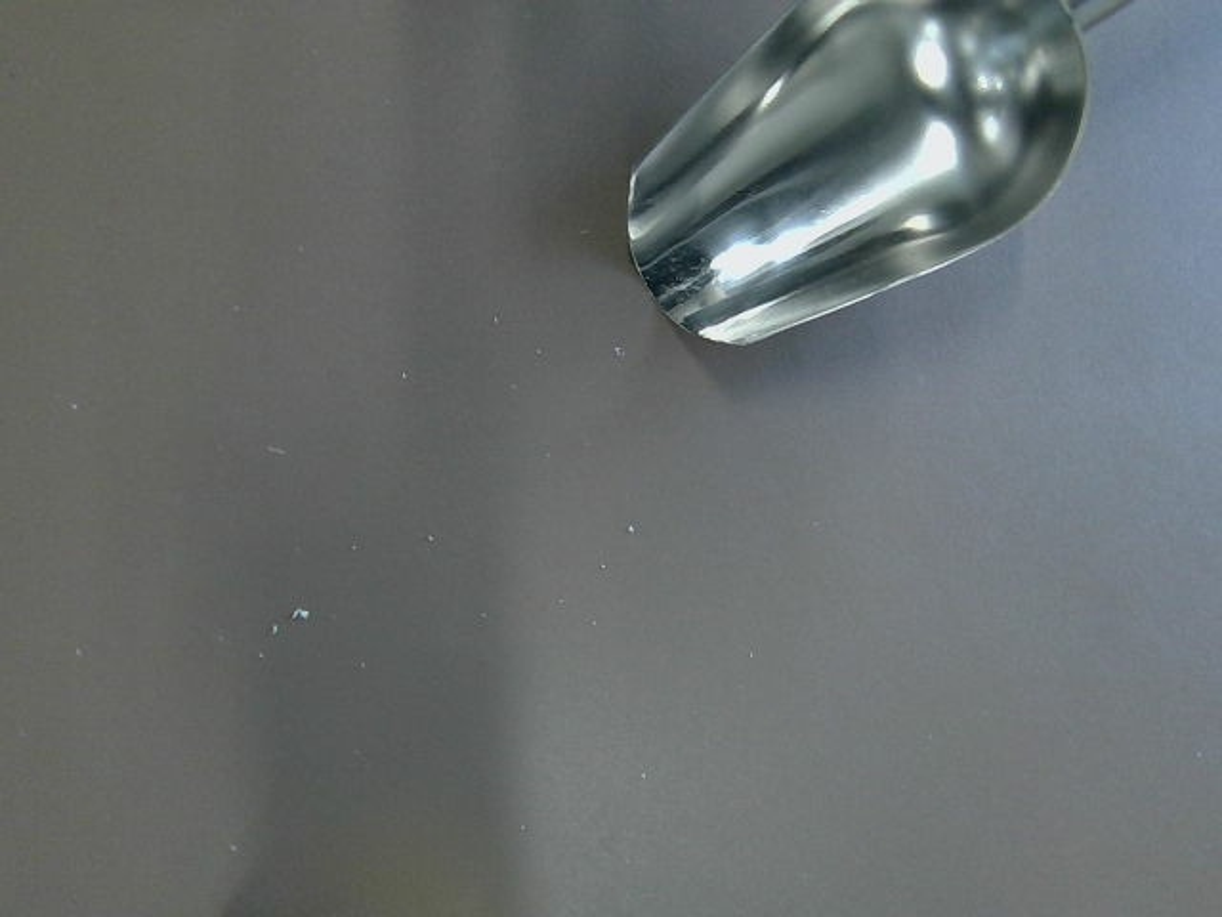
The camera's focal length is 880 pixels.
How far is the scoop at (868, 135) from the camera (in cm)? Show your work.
Physical size ≈ 14.9 cm
Endpoints: (628, 235), (1081, 47)
Size in the image = sqrt((1081 - 628)^2 + (235 - 47)^2) = 490 px
Depth = focal length * physical size / size in the image = 880 * 14.9 / 490 = 26.8 cm
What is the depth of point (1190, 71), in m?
0.31
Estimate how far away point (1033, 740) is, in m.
0.31
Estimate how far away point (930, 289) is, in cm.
31.1
